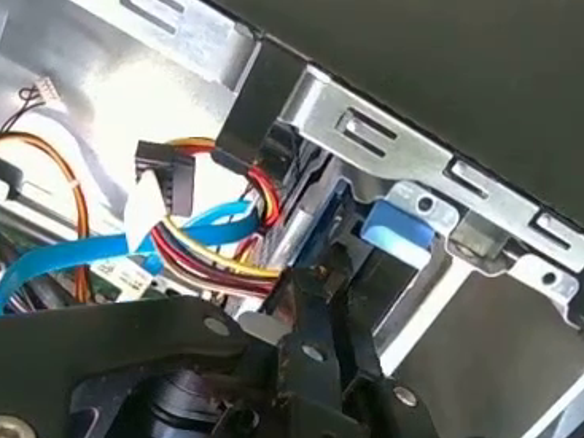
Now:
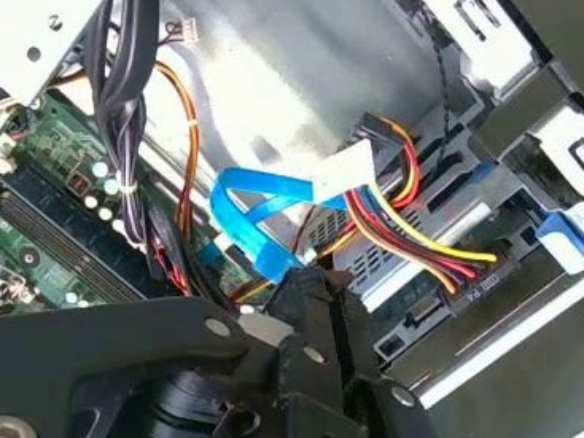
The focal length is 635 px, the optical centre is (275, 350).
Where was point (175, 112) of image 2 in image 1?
[57, 176]
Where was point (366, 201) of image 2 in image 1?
[169, 238]
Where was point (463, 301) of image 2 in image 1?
hidden
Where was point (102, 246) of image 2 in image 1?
hidden
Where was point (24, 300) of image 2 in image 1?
out of view
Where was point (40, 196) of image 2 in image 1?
out of view
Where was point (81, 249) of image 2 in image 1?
hidden
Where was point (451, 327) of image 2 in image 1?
hidden
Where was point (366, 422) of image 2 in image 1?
on the gripper
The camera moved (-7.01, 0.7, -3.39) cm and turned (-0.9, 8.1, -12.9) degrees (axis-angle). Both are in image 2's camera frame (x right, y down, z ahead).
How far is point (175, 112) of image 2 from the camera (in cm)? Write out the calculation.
In image 1: (57, 176)
Lens distortion: small
Without the rotation = (57, 176) rotated by (0.9, -8.1, 12.9) degrees = (0, 97)
Shift in x = 0 - 175 = -175 px
Pixels from centre = 0 - 275 = -275 px
Depth = (focal length · move right - pixels from centre · move ahead) / shift = (635 · (-7.01) - (-275) · (-3.39)) / (-175) = (-4451.35 - 932.25) / (-175) = -5383.6 / (-175) = 30.8 cm
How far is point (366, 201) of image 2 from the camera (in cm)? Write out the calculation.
In image 1: (169, 238)
Lens distortion: small
Without the rotation = (169, 238) rotated by (0.9, -8.1, 12.9) degrees = (104, 192)
Shift in x = 104 - 366 = -262 px
Pixels from centre = 104 - 275 = -171 px
Depth = (focal length · move right - pixels from centre · move ahead) / shift = (635 · (-7.01) - (-171) · (-3.39)) / (-262) = (-4451.35 - 579.69) / (-262) = -5031.04 / (-262) = 19.2 cm
